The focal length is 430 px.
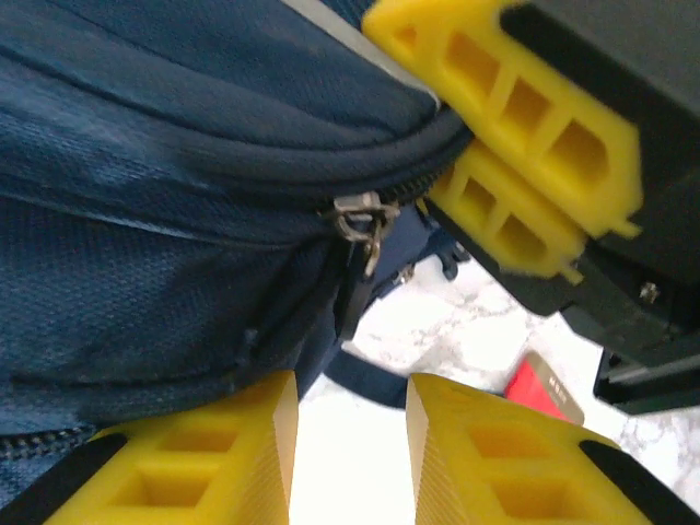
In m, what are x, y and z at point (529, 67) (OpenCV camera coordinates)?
(0.026, -0.028, 0.061)

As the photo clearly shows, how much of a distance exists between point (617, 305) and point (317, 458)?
216 mm

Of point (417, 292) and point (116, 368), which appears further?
point (417, 292)

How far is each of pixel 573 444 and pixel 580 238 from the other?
3.4 centimetres

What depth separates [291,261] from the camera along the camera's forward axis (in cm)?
7.6

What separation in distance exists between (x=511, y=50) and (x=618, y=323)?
0.05 metres

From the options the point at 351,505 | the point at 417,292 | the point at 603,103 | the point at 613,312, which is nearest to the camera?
the point at 603,103

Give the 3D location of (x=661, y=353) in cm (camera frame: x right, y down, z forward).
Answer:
(5.8, 1.7, 7.9)

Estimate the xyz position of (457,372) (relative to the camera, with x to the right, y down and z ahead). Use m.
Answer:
(0.079, 0.081, 0.310)

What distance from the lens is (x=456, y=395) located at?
7.9cm

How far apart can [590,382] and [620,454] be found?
14.47 inches

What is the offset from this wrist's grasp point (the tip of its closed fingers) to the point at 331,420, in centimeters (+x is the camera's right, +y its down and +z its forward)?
(-1.1, 6.7, 16.4)

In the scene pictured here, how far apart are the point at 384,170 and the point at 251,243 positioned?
0.95 inches

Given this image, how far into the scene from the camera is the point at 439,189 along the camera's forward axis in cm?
9.5

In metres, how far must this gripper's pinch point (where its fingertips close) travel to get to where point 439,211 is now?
0.05

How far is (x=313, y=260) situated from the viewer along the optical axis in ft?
0.26

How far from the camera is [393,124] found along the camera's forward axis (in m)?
0.07

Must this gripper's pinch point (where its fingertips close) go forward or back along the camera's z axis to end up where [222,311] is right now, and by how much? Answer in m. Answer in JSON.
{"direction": "back", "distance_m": 0.025}

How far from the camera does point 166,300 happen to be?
6.3 centimetres

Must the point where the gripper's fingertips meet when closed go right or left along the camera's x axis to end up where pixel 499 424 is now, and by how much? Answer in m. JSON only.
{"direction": "right", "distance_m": 0.024}

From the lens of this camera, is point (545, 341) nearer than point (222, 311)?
No

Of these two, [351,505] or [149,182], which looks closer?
[149,182]

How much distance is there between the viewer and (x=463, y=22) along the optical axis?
6.5 centimetres

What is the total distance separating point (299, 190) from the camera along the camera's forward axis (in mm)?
64

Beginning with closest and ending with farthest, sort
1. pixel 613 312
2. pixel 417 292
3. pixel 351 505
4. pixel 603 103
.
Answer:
1. pixel 603 103
2. pixel 613 312
3. pixel 351 505
4. pixel 417 292

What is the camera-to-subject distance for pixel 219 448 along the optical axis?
0.234ft

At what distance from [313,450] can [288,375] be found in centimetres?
18.6
